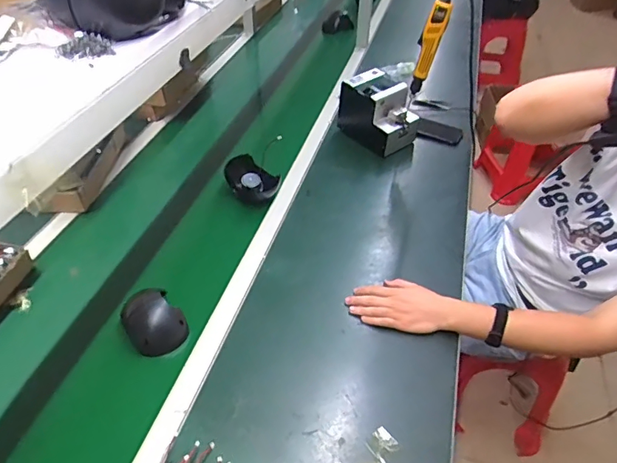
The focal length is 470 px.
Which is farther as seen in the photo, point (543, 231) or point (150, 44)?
point (543, 231)

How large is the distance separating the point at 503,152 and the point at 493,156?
2.45 inches

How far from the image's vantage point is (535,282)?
3.327 ft

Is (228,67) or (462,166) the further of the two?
(228,67)

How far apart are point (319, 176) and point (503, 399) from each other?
0.92 meters

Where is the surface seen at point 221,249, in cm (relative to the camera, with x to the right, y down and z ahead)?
(-18.7, 3.8, 100.6)

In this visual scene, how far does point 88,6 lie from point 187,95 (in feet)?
3.12

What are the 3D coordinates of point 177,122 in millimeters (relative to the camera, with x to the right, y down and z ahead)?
(-391, -324, 1391)

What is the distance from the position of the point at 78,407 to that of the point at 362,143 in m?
0.90

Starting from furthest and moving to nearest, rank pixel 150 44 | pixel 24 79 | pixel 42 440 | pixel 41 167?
pixel 42 440 > pixel 150 44 > pixel 24 79 > pixel 41 167

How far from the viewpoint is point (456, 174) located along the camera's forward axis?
1.19 meters

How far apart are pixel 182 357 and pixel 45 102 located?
0.54m

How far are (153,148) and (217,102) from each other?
36.2cm

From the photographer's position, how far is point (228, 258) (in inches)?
39.11

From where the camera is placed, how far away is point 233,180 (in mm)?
1081

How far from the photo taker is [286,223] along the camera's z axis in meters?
1.03

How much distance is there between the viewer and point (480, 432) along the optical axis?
1449 millimetres

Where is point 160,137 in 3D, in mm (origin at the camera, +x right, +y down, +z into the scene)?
(-426, -271, 1344)

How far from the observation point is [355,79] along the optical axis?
125.2 centimetres

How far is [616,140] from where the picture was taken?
70.9cm

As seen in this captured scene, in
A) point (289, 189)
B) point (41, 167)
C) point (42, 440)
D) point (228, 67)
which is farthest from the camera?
point (228, 67)

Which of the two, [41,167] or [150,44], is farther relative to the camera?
[150,44]

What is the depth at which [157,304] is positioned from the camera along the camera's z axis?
31.78 inches
